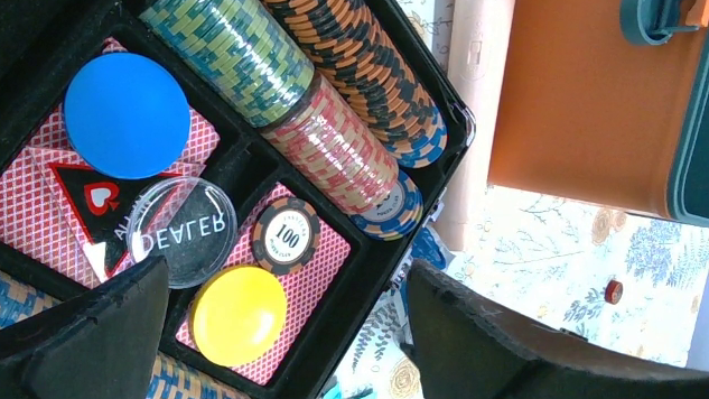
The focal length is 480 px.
**Does the chip at (286, 231) sit sideways between the blue disc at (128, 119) and the image's left edge?
A. yes
B. no**
B

**In a copy of this image mirrored top-to-bottom, is the blue disc to the left or right of the chip at (286, 231)?
A. left
B. right**
A

